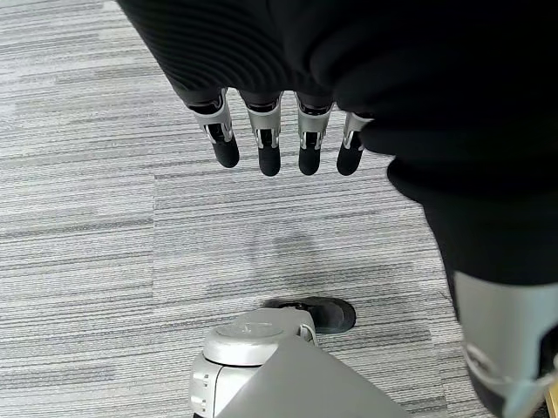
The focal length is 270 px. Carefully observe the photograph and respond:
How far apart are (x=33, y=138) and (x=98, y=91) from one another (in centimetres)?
16.9

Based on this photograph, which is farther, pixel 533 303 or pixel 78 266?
pixel 78 266

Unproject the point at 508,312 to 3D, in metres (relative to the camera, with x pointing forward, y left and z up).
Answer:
(0.069, -0.057, -0.022)

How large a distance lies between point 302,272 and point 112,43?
687mm

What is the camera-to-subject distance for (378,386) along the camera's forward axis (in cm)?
48.6

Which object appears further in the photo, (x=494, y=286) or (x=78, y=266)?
(x=78, y=266)

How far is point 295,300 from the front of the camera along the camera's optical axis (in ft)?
1.692

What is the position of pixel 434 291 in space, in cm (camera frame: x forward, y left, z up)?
(52.4, -28.6, -12.8)

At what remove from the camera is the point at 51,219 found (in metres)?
0.548

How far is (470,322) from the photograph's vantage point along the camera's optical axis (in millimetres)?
79

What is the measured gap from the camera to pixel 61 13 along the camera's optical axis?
2.170 feet

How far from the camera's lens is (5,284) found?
1.707ft

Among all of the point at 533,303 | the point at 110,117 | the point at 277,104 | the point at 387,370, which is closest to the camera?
the point at 533,303

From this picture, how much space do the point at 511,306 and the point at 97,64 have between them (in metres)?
0.835

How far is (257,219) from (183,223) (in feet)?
0.490

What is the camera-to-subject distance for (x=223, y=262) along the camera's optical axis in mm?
534

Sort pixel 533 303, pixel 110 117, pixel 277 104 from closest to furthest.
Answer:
pixel 533 303 → pixel 277 104 → pixel 110 117

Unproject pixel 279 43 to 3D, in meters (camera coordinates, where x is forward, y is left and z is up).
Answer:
(0.068, 0.001, 0.045)

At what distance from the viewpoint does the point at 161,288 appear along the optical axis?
1.717ft

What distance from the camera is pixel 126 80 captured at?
618mm

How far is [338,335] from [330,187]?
0.955 feet

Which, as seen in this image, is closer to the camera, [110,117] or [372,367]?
[372,367]

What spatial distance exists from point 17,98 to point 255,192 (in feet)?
1.899
